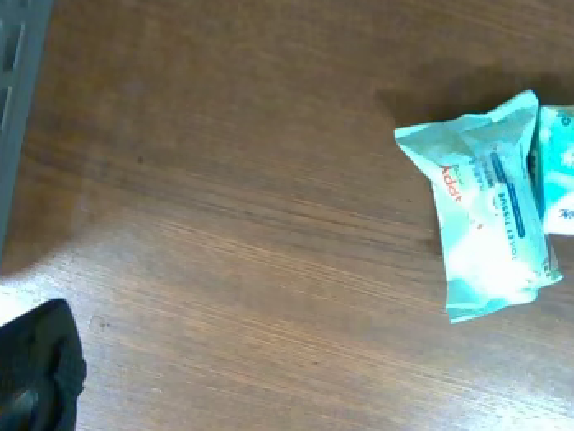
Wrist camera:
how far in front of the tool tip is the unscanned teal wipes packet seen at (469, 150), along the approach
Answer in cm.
20.4 centimeters.
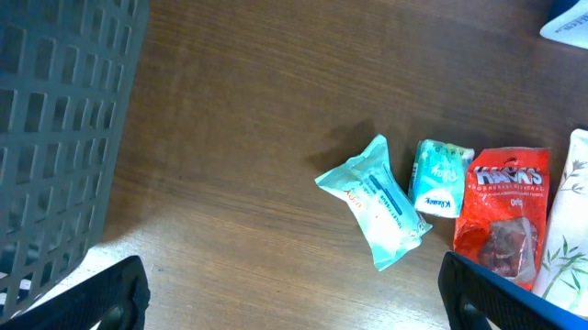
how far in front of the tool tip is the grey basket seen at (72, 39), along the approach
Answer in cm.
16.5 centimeters.
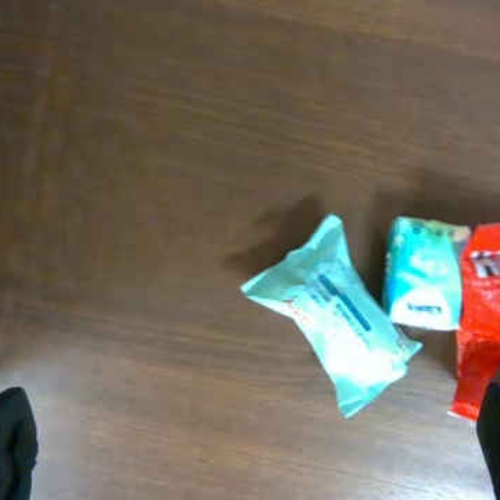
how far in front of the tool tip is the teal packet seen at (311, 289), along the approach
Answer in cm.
19.4 centimeters.
